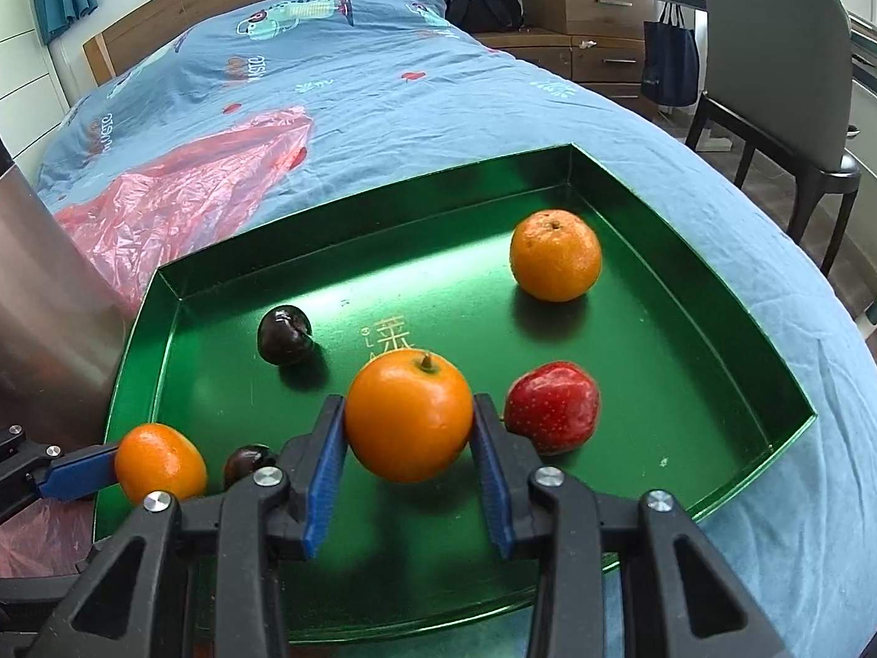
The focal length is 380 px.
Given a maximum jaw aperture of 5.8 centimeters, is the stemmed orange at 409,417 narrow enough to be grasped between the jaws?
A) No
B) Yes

B) Yes

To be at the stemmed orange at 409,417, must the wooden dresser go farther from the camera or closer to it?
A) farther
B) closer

B) closer

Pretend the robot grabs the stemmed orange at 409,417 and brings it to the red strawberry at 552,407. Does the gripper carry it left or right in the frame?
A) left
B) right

B) right

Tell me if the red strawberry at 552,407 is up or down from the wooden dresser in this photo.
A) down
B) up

A) down

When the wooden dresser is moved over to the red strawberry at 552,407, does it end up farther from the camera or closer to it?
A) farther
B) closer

B) closer

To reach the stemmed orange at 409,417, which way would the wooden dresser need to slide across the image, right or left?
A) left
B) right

A) left

